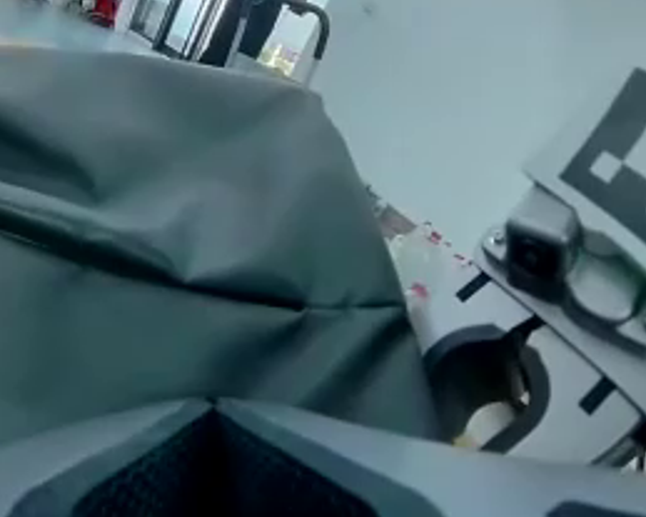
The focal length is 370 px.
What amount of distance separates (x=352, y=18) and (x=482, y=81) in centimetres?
103.7

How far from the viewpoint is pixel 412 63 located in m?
2.32

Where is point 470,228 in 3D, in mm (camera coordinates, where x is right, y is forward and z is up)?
(877, 2278, 164)

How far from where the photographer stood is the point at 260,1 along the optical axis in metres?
1.49

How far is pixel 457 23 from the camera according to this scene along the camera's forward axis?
213.8 cm

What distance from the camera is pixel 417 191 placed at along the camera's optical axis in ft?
7.92

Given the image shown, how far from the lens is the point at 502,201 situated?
2169mm

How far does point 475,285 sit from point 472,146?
2.31 metres

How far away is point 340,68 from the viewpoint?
2.56m

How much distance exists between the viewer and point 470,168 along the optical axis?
2240 mm

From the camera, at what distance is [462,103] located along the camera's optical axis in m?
2.21

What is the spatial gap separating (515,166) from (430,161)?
500 millimetres

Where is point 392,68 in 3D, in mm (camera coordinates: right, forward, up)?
(516, 2384, 1241)

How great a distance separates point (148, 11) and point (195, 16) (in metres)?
1.02

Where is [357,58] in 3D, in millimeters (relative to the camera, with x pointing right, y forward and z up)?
(303, 2491, 1390)

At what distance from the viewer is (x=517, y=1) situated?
193.8cm
